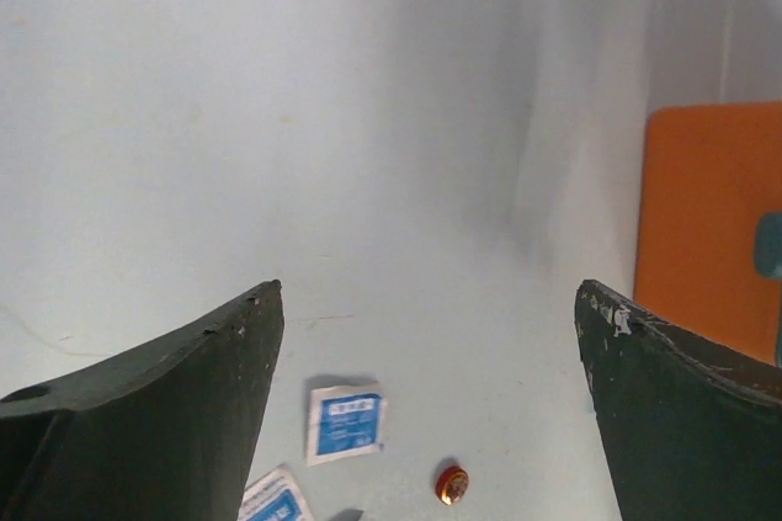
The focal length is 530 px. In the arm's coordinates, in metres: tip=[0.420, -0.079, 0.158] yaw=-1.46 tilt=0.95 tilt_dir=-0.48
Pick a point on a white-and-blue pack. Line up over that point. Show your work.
White-and-blue pack: pixel (346, 409)
Where the gripper would land: (247, 233)
Offset right in the image: about 0.052 m
Offset up in the image: about -0.109 m
Image right, in the arm's axes = (cos(yaw), sin(yaw)) = (cos(-1.46), sin(-1.46)) = (0.111, -0.994)
Image up, in the arm's axes = (-sin(yaw), cos(yaw)) = (0.994, 0.111)
Move = offset right * image right + offset up * image up = 0.052 * (0.111, -0.994) + (-0.109) * (0.994, 0.111) = (-0.103, -0.064) m
New position = tip + move = (0.420, -0.079) + (-0.103, -0.064) = (0.317, -0.143) m
Distance to move = sqrt((-0.103)^2 + (-0.064)^2) = 0.121 m
Lined up to begin with (within 0.02 m)? 0.121 >= 0.02, so no
